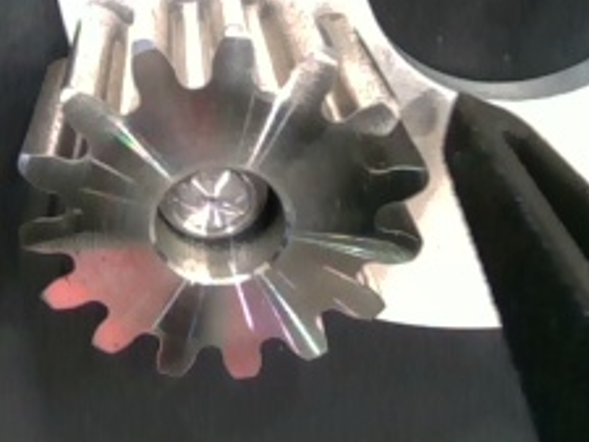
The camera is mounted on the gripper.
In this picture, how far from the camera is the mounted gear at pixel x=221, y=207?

11.1 cm.

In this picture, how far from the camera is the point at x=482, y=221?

11.9 cm.

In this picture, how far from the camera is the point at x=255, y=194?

11.1 cm.

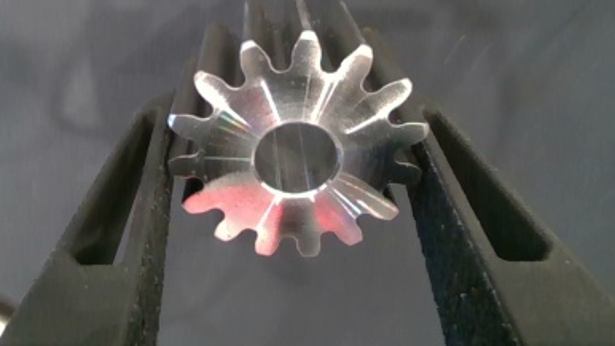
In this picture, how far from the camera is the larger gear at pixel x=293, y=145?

10.1 cm.

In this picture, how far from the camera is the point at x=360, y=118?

9.8 cm.

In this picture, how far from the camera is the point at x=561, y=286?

7.8 cm.

